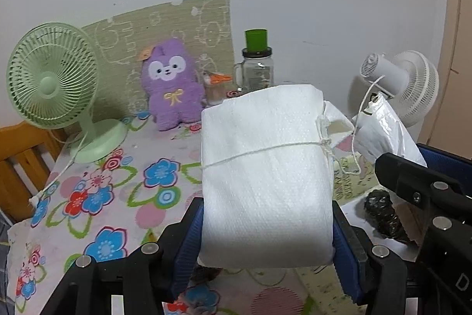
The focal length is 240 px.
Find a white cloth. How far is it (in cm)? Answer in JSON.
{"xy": [268, 142], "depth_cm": 10.6}
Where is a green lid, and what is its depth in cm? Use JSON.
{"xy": [255, 37], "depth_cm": 49.7}
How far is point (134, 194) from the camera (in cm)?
36.2
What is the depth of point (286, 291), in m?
0.233
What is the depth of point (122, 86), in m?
0.556
